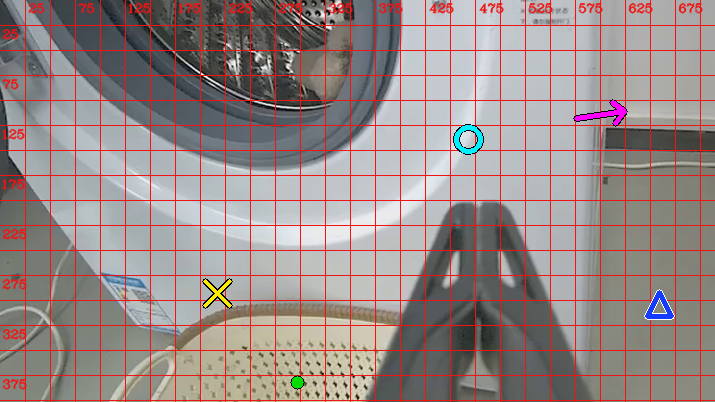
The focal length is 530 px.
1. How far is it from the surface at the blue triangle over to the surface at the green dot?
about 46.3 centimeters
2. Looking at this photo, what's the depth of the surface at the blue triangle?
about 62.5 centimeters
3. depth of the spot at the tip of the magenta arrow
about 84.3 centimeters
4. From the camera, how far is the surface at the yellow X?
about 65.1 centimeters
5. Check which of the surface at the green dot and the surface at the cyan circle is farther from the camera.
the surface at the green dot
